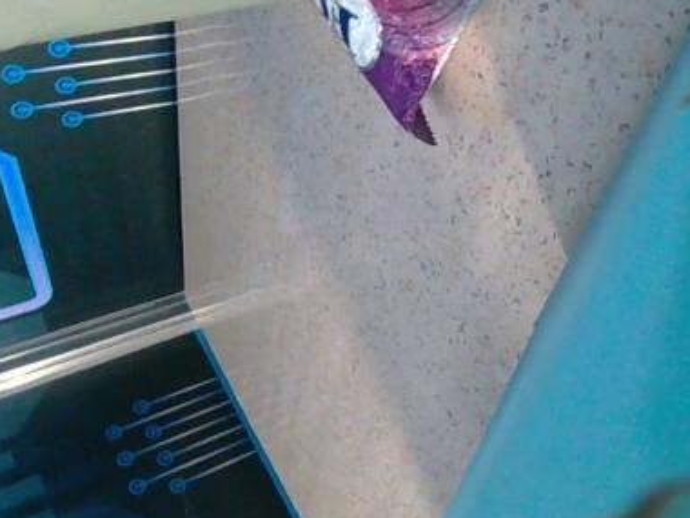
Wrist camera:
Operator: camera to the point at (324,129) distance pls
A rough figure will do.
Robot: 0.42 m
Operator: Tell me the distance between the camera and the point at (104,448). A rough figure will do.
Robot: 0.82 m
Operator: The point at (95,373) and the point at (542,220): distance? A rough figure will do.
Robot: 0.73 m
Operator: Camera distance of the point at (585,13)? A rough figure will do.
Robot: 0.23 m
